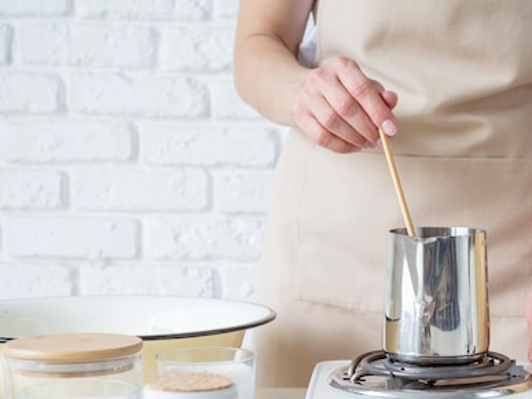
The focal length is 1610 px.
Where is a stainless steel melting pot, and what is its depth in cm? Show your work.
Position in the image: (436, 296)
Edge pixels: (433, 363), (439, 227)
Size in the image = √((439 - 433)² + (363 - 227)²) = 136 px
Actual size ≈ 12.1 cm
Depth = focal length · actual size / size in the image = 1610 · 12.1 / 136 = 143.2 cm
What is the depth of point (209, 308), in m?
1.676
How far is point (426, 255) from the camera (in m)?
1.426
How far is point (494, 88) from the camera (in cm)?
186.1
